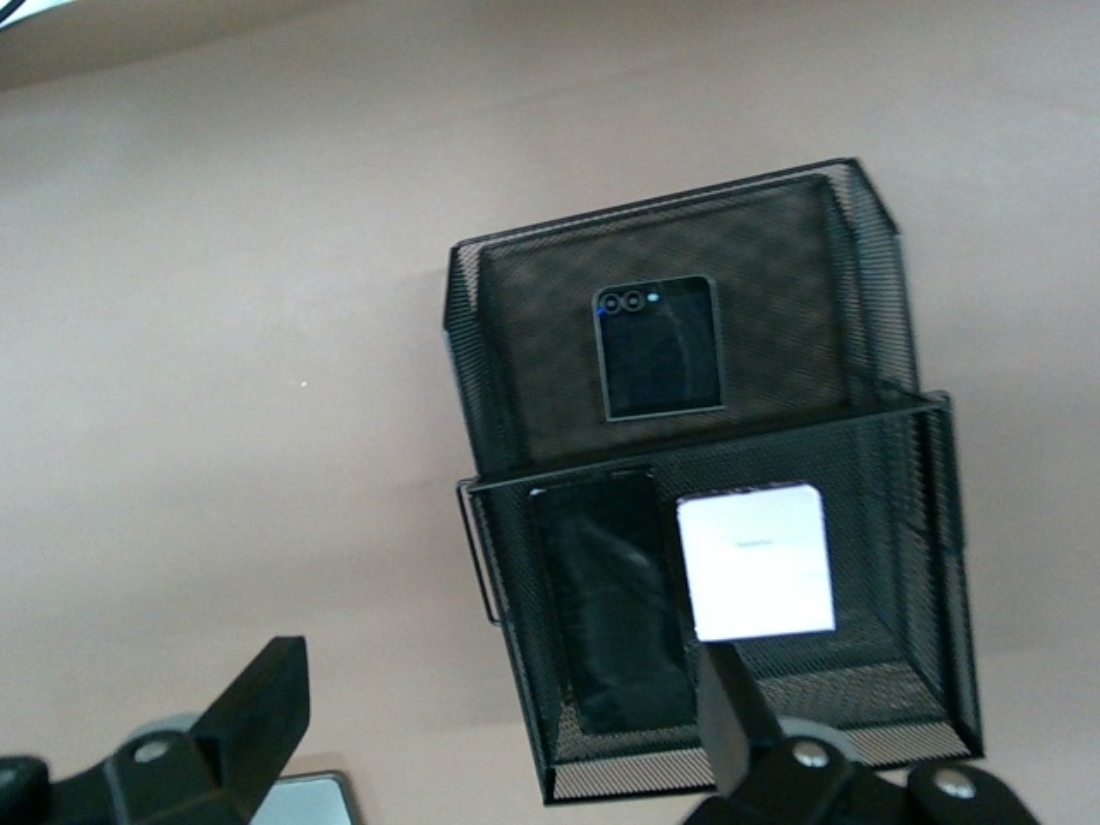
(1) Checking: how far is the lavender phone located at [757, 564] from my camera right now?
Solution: 0.359 m.
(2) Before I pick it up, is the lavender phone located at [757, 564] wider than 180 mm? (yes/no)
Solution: No.
